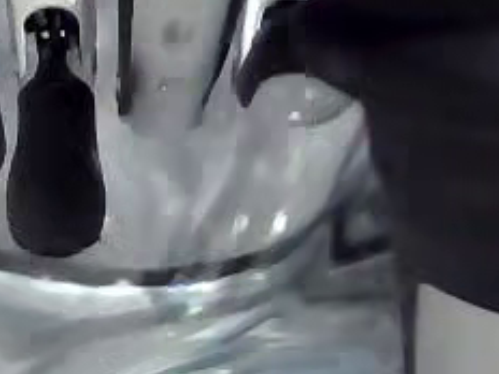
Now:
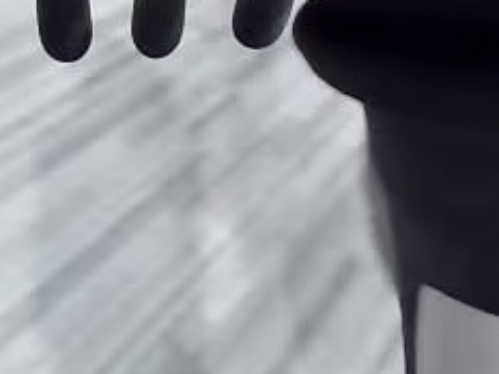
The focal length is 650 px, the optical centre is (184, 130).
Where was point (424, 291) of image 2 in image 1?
on the gripper
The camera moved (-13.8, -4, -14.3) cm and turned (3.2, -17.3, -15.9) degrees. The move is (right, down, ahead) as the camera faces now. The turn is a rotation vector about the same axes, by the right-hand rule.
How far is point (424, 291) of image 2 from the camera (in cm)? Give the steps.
In image 1: it moves with the camera, so can't triangulate
Estimated depth: about 7.3 cm
